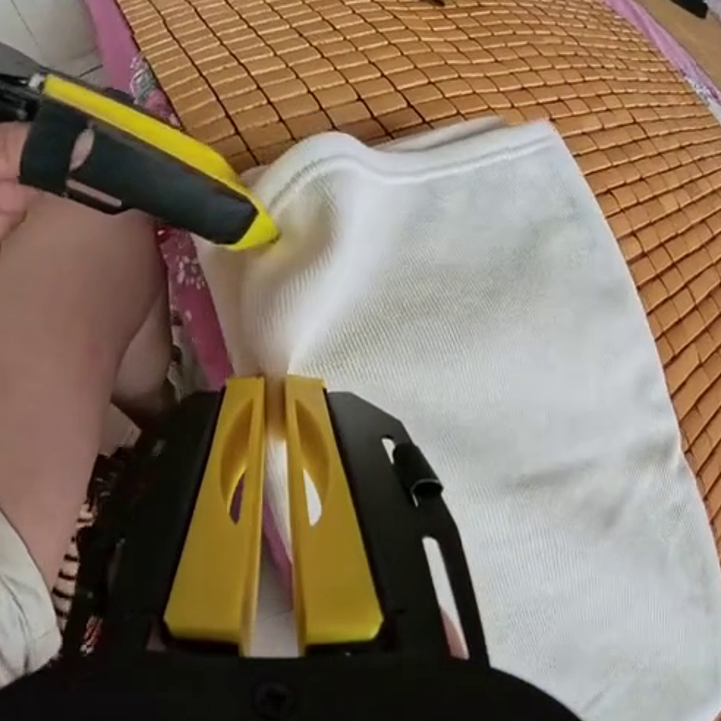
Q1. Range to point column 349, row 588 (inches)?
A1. 2.5

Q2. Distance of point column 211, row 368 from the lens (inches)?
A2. 10.7

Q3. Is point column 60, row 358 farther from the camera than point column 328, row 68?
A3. no

